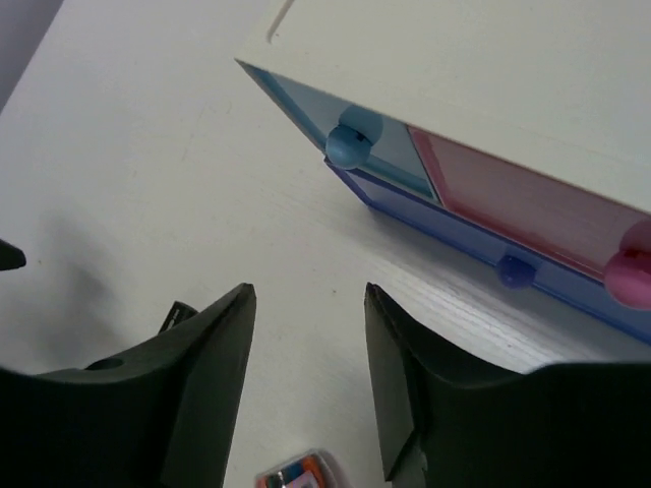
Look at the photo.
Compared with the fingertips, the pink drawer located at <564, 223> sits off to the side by 8.1 cm to the right.
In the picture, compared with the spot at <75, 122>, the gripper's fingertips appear lower.
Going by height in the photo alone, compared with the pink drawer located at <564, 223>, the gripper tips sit lower.
